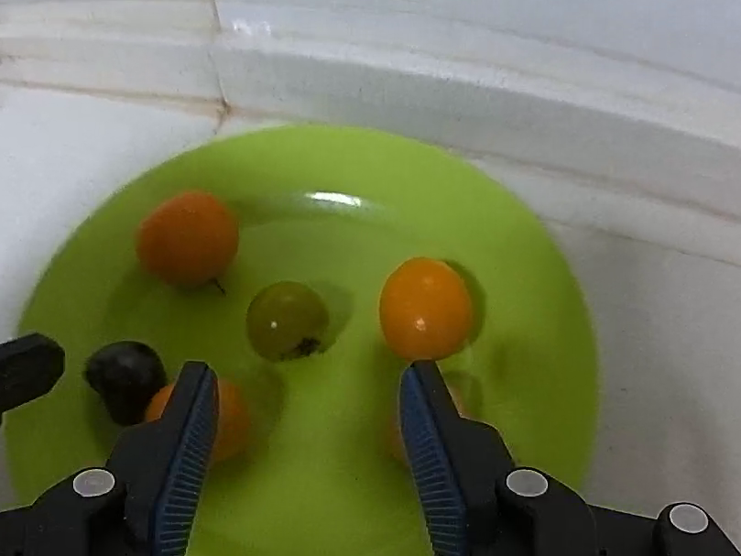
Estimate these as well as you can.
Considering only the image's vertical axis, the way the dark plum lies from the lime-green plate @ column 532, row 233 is down.
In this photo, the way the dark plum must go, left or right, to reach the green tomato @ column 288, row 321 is right.
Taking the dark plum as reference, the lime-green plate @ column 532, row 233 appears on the right side in the photo.
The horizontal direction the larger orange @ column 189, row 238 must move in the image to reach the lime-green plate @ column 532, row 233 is right.
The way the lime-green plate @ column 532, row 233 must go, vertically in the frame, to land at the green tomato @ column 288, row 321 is down.
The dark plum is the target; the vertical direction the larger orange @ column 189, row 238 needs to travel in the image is down.
